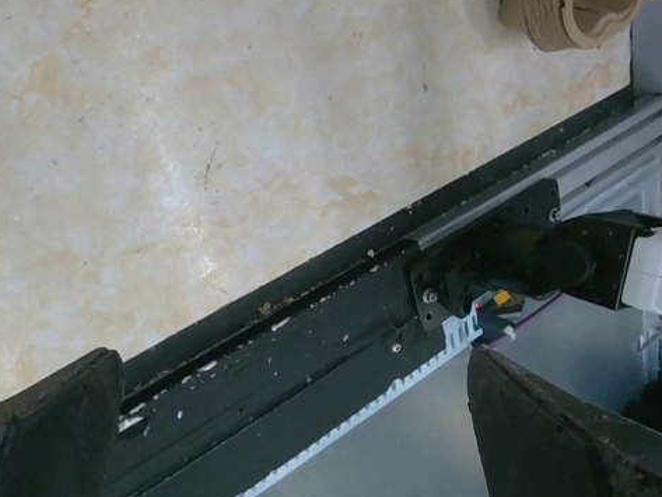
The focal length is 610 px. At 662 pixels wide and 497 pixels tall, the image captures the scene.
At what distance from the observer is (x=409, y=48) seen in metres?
0.474

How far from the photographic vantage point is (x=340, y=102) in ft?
1.466

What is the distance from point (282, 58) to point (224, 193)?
99 mm

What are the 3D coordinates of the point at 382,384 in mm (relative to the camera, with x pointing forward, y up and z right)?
(528, -119, 44)

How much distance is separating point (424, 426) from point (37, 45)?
0.452 m

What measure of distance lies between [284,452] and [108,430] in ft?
1.196

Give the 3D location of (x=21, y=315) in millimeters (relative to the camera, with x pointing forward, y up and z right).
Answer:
(342, -39, -182)

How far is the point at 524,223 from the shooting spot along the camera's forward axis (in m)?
0.541

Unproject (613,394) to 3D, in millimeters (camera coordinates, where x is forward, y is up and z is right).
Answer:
(782, -187, 359)

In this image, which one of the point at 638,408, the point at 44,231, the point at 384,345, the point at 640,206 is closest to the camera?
the point at 44,231

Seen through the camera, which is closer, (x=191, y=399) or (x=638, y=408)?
(x=191, y=399)

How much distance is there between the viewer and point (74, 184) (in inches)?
13.61

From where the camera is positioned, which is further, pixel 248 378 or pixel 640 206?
pixel 640 206

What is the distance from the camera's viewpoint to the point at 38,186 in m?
0.334

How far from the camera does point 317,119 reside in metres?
0.438

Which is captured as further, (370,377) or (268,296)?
(370,377)

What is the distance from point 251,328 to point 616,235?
271 mm

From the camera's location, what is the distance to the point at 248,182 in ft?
1.360

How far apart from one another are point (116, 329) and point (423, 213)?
0.285 meters

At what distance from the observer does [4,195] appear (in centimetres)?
32.5

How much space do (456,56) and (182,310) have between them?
0.299 m

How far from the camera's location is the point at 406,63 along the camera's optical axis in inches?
18.73

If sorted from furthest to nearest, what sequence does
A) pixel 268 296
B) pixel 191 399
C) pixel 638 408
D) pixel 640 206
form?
pixel 638 408
pixel 640 206
pixel 268 296
pixel 191 399
